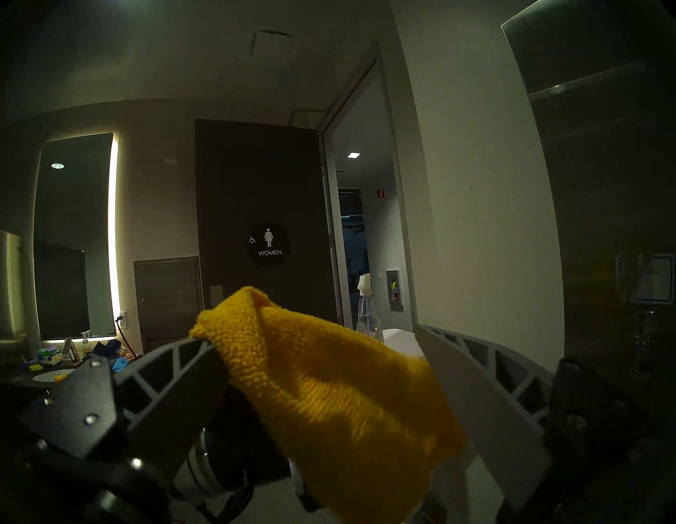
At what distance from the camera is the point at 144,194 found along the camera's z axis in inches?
63.36

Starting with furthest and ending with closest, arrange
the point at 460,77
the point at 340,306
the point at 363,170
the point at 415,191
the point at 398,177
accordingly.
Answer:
the point at 363,170, the point at 340,306, the point at 398,177, the point at 415,191, the point at 460,77

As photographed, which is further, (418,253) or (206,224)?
(206,224)

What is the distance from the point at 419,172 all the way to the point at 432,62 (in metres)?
0.486

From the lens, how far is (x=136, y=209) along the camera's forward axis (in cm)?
158.5

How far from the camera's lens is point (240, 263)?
1.660 metres

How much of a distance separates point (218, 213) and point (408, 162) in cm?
120.2

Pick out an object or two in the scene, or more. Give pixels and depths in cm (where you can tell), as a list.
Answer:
- open doorway (366, 219): 452.4 cm
- panel (603, 183)
- cloth (328, 384)

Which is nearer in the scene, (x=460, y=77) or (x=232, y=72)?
(x=460, y=77)

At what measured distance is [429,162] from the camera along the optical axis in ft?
2.018

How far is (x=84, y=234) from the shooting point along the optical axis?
5.082 feet

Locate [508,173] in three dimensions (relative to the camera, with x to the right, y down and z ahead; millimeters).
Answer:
(310, -152, 419)

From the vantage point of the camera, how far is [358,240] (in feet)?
15.589

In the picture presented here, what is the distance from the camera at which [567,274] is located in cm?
31.0

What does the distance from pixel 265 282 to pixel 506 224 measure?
4.977ft

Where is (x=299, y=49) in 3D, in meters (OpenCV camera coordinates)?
(-0.220, -1.351, 1.487)

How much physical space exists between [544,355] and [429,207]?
0.695 meters

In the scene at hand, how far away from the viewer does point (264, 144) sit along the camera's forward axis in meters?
1.782
